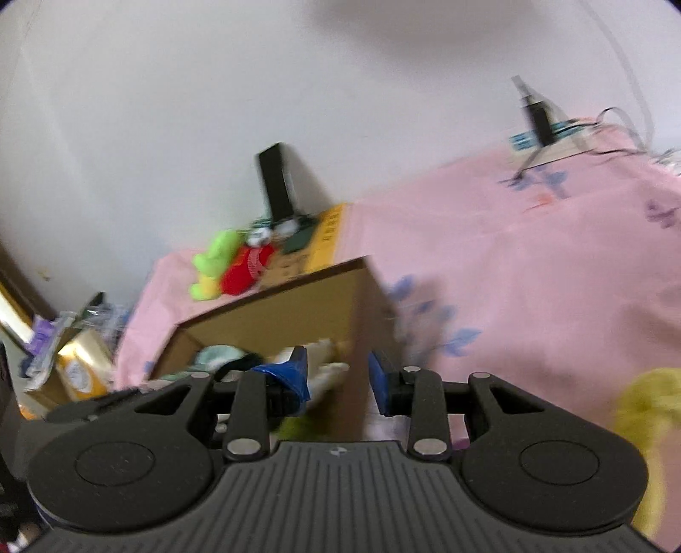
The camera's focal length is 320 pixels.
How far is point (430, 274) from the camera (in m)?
0.392
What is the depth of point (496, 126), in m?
0.506
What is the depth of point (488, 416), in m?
0.069
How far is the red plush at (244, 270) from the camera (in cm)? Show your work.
Physical size ≈ 12.0 cm
Edge pixels: (230, 295), (259, 247)
Apparent size = √((259 − 230)² + (295 − 247)²) = 56 px
Depth = focal length × physical size / apparent size = 320 × 12.0 / 56 = 68.6 cm
